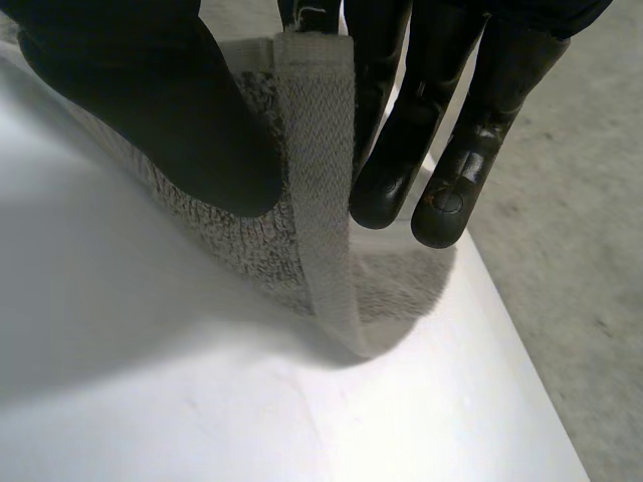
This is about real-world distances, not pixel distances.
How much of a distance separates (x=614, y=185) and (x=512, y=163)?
137mm

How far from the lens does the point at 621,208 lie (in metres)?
0.547

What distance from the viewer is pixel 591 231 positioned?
0.565 m

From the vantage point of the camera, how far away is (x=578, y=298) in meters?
0.572

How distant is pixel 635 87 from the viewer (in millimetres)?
540

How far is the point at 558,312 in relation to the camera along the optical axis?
1.923 feet

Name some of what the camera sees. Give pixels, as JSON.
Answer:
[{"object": "towel", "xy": [312, 181]}]

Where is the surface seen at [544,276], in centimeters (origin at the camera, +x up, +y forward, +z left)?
(-5.9, 59.6, -34.3)

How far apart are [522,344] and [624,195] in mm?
257

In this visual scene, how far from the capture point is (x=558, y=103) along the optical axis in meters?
0.588

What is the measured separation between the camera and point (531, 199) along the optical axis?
1.991ft

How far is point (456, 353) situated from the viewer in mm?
337

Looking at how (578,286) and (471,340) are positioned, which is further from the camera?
(578,286)

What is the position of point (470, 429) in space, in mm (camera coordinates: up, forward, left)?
(-143, 293, -114)

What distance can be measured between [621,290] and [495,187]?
0.225m

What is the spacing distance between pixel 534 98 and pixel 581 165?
0.405 feet
